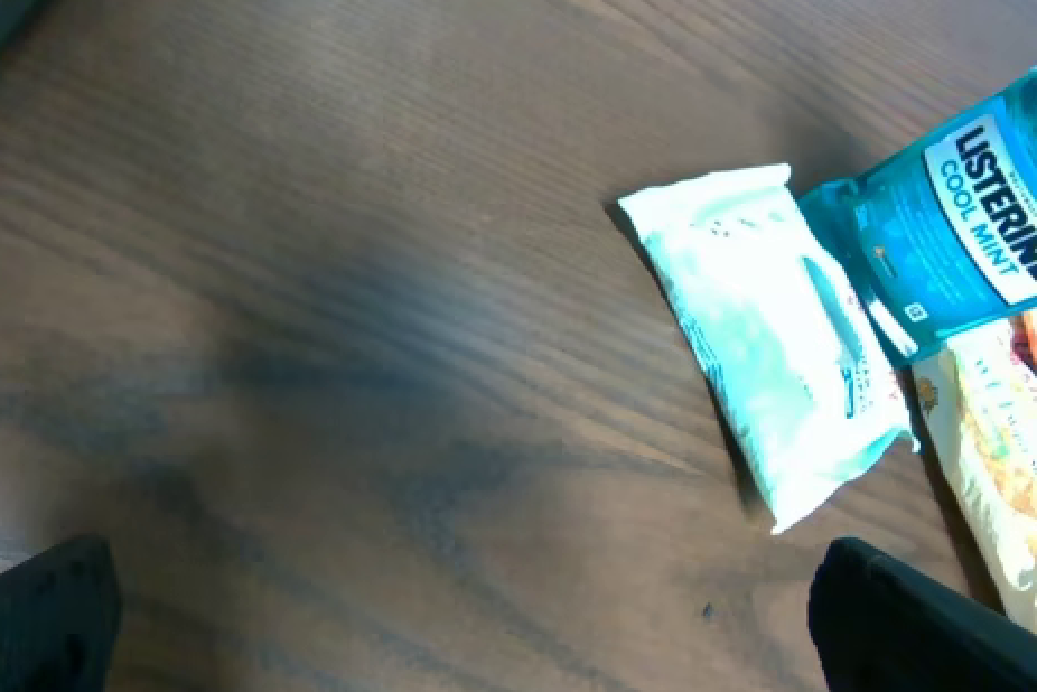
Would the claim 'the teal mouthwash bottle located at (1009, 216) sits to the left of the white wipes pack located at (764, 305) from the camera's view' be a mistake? Yes
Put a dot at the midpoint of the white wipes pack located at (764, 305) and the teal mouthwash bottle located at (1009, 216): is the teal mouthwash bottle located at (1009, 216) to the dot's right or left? Right
